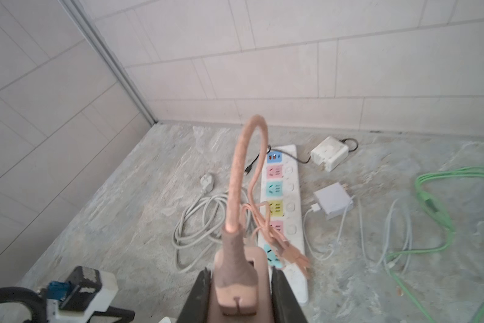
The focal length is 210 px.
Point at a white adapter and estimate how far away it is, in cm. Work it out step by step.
Location: (330, 153)
Opposite edges: (320, 142), (338, 163)
Span in the image = √((338 - 320)² + (163 - 142)²) = 28 px
True span ≈ 5.8 cm
Depth = focal length × true span / span in the image = 210 × 5.8 / 28 = 43.5 cm
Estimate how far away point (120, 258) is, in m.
0.464
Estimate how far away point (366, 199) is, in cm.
39.0
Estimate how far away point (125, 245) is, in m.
0.481
